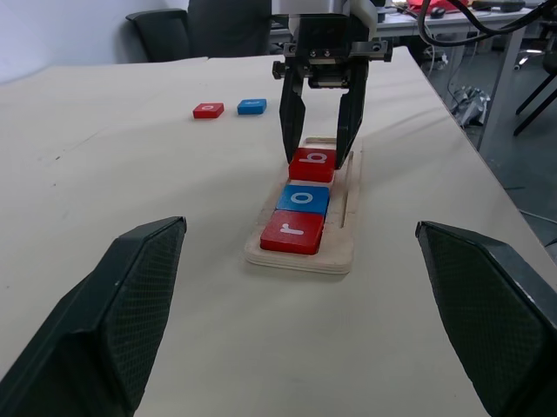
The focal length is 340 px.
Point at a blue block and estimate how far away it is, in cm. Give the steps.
Pixel: (305, 199)
Edges: (281, 195), (328, 202)
Span in the image = √((328 - 281)² + (202 - 195)²) = 48 px
Actual span ≈ 3.3 cm
Distance = focal length × actual span / span in the image = 340 × 3.3 / 48 = 23.4 cm
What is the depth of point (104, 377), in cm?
6.2
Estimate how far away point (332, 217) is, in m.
0.220
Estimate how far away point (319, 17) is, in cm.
21.9
